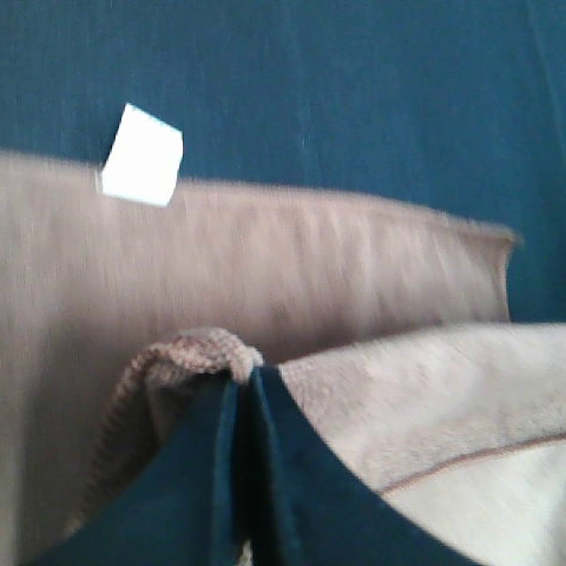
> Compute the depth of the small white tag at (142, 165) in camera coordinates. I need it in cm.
Roughly 24.5 centimeters.
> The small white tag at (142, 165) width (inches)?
About 1.2 inches, judging by the image.
